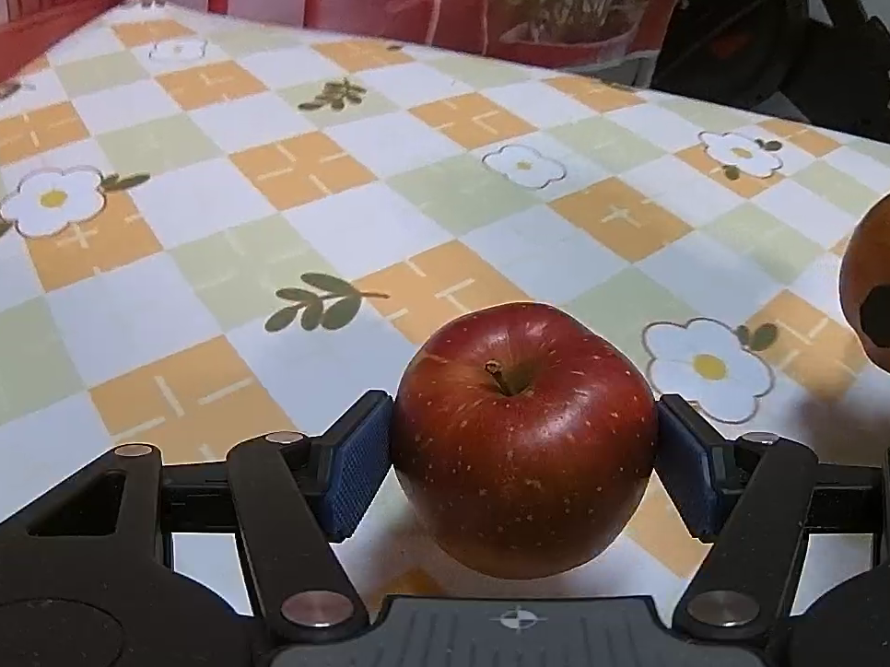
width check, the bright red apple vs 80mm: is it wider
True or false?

false

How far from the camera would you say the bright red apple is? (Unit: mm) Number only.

127

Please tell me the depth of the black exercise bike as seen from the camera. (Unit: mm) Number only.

1323

